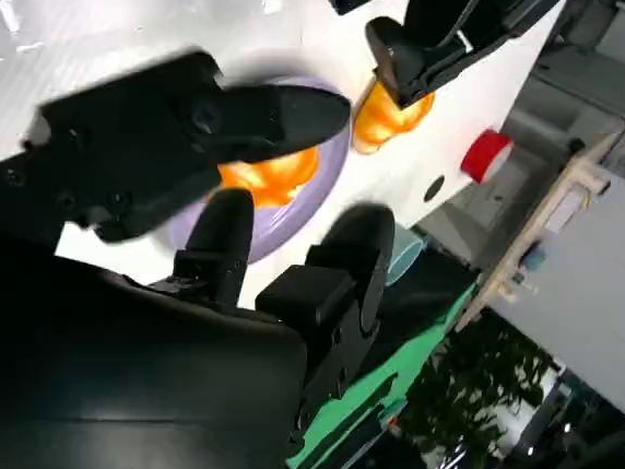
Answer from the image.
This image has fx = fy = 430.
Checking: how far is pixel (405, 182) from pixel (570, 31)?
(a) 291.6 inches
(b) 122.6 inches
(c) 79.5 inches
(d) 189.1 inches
c
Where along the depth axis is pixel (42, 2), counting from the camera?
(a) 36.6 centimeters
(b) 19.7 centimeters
b
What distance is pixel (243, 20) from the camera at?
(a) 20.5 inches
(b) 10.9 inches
b
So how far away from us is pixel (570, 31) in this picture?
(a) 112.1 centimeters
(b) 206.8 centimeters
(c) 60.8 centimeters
b
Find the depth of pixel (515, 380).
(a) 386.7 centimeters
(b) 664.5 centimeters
a
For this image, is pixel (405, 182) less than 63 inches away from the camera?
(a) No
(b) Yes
b
